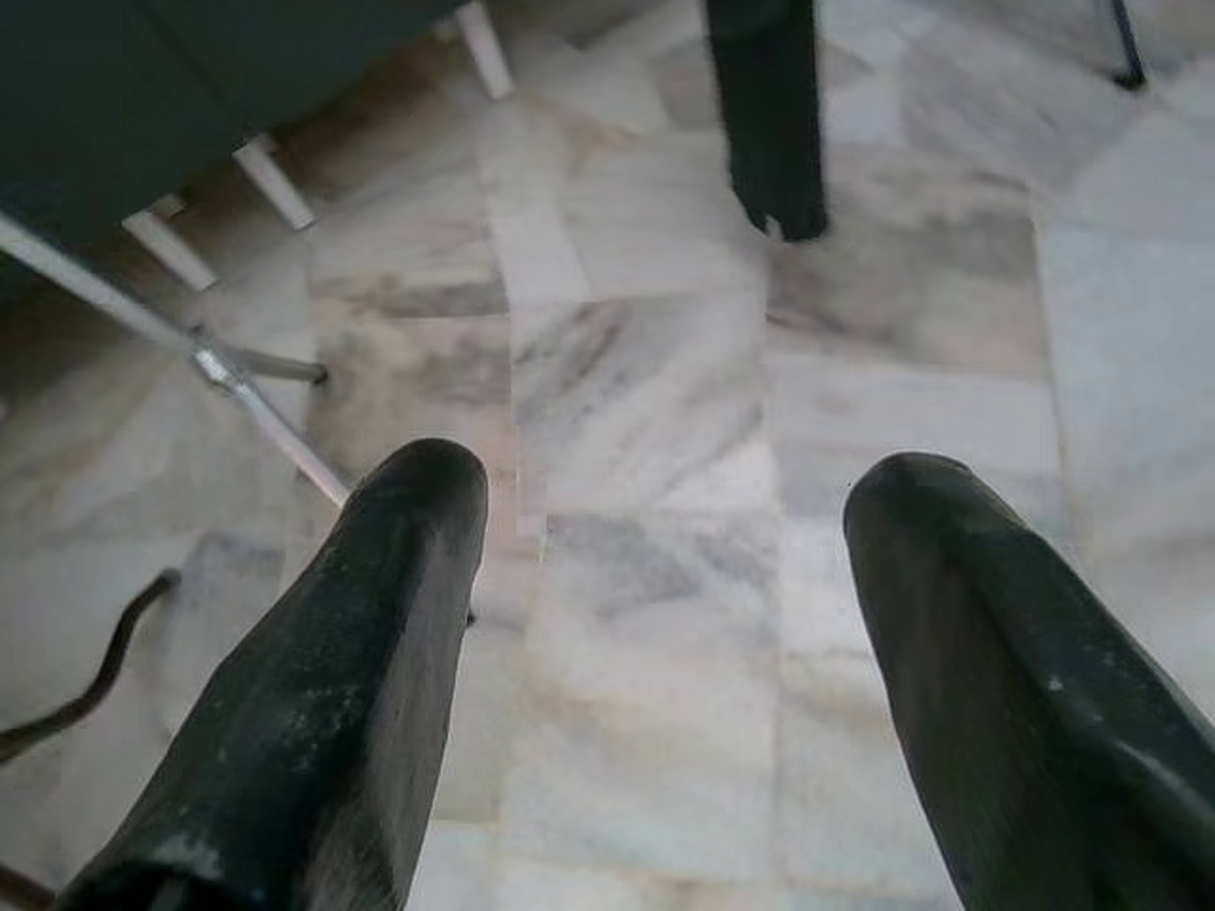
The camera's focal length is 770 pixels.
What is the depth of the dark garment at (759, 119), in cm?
77.0
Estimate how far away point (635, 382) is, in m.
0.937
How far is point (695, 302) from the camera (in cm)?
96.8
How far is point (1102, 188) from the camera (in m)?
0.898
